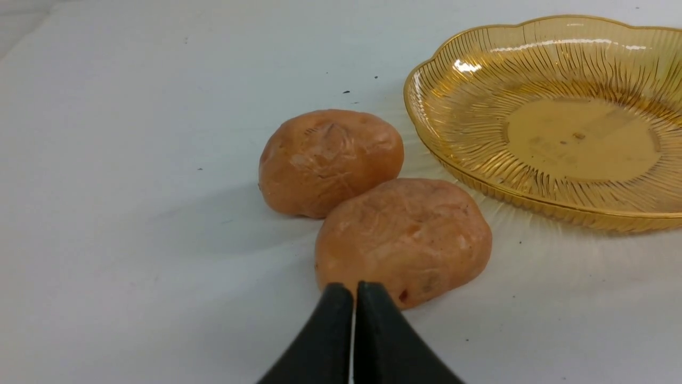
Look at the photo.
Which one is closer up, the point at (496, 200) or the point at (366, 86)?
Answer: point at (496, 200)
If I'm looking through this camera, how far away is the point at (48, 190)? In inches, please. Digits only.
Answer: 13.3
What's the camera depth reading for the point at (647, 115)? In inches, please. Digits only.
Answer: 14.1
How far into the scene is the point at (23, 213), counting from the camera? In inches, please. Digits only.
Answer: 12.7
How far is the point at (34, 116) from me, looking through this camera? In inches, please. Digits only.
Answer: 16.1
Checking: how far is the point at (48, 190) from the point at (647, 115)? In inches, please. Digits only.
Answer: 17.1
